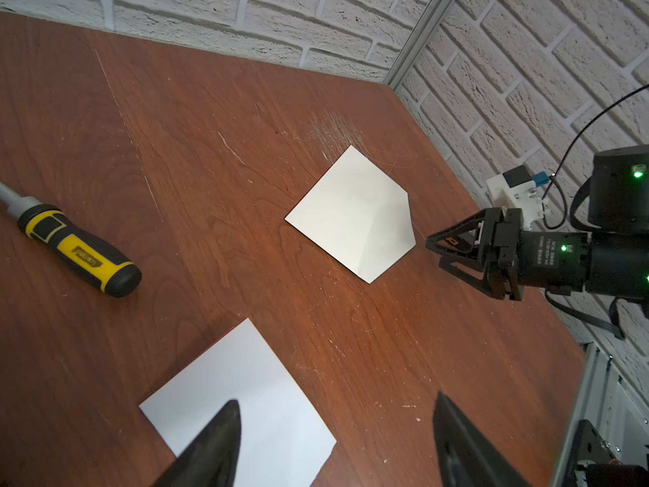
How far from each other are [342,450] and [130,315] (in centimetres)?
20.5

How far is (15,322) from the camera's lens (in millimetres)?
191

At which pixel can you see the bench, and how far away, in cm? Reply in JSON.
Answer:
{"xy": [209, 126], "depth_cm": 35.9}

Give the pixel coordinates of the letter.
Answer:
(239, 401)

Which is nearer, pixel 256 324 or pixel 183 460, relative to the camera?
pixel 183 460

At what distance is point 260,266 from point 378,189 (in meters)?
0.246

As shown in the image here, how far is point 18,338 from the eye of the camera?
0.615 ft

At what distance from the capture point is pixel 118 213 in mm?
256

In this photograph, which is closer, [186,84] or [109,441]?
[109,441]

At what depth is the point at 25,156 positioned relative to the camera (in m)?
0.248

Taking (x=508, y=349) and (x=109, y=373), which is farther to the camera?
(x=508, y=349)

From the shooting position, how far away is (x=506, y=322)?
1.425 feet

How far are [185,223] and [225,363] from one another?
138mm

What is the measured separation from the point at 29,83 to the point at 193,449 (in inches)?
14.93

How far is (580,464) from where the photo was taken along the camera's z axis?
332mm

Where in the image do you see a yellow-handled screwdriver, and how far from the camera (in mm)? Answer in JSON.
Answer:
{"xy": [70, 244], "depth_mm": 204}

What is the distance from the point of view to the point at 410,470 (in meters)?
0.250

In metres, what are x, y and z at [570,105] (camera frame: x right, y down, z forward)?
(0.451, -0.236, 0.486)

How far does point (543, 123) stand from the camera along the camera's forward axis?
0.519 metres

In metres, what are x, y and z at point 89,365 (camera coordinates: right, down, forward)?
(-0.161, 0.079, 0.195)
